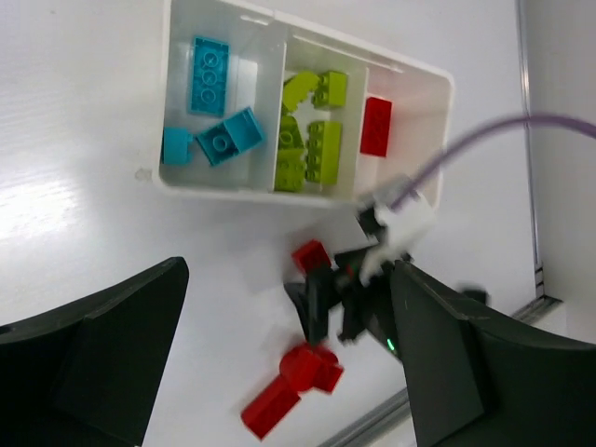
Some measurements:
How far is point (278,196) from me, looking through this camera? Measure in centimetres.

Point (278,196) sits about 29.4 centimetres away.

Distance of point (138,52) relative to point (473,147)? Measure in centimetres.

The distance is about 44.6 centimetres.

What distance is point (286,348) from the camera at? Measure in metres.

0.428 metres from the camera.

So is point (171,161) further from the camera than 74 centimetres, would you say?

No.

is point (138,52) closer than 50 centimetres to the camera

Yes.

